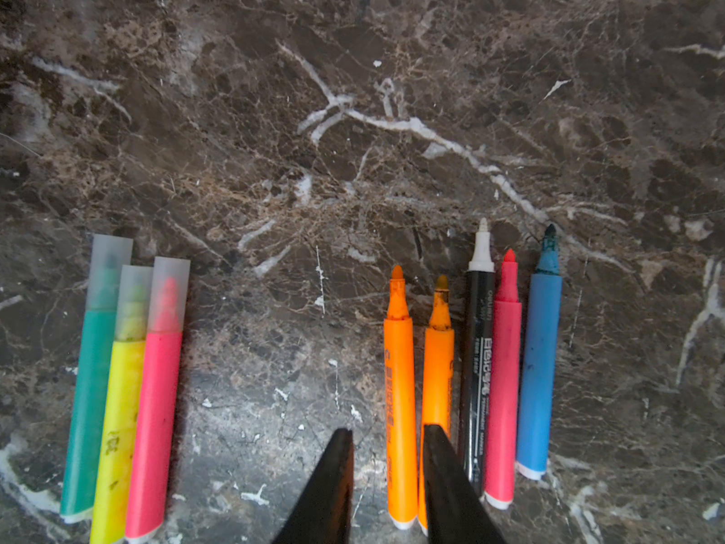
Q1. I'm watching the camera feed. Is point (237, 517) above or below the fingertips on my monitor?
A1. below

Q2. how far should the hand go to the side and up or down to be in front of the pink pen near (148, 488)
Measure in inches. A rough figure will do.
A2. left by 5 / down by 3

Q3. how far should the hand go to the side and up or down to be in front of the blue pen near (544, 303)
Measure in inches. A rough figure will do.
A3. right by 3 / up by 0

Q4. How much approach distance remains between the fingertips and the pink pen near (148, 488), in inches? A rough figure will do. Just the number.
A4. 1

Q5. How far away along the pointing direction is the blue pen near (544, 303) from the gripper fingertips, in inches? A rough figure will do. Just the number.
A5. 3

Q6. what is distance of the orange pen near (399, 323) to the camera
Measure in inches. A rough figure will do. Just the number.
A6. 6

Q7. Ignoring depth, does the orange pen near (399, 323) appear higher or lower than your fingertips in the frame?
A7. higher

